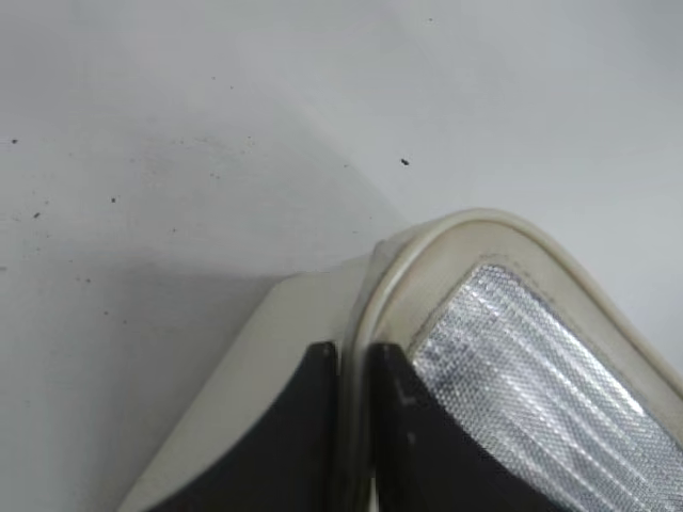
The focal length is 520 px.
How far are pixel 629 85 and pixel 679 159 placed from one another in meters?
0.065

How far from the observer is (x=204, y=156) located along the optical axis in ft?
0.801

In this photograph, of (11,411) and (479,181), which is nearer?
(11,411)

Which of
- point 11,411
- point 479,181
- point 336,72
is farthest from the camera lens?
point 479,181

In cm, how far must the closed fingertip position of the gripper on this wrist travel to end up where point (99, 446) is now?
15.0

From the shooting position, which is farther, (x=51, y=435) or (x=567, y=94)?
(x=567, y=94)

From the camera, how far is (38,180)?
8.56 inches

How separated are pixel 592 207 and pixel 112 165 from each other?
0.920 ft

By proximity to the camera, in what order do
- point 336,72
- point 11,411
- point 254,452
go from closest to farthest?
point 254,452
point 11,411
point 336,72

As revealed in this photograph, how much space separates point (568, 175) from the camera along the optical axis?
1.084 feet

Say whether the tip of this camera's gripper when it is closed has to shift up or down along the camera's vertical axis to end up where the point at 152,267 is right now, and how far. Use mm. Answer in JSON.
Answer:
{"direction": "up", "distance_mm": 23}

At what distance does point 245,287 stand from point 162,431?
0.071 meters

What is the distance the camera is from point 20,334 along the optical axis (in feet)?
0.690

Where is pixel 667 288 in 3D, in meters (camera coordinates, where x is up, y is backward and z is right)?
(-0.034, -0.356, 0.219)

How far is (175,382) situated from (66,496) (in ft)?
0.191

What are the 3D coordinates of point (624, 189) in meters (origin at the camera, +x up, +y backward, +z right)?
(0.032, -0.348, 0.186)

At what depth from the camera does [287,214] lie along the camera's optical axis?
0.845ft

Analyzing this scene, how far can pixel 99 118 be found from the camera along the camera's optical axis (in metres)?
0.228

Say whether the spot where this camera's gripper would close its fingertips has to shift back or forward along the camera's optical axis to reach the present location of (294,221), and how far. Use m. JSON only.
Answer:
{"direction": "forward", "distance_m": 0.139}

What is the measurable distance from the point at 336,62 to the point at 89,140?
0.415ft

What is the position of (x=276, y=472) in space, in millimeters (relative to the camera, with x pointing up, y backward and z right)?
(-31, -70, -9)

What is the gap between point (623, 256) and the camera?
343 millimetres

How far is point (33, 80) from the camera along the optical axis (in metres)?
0.220

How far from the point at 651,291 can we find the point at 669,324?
0.027 metres

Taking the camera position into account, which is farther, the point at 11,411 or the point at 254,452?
the point at 11,411

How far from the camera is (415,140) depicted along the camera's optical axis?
0.290 m

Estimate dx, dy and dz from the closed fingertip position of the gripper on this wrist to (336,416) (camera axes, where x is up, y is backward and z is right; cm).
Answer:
(0.0, 1.5, -0.4)
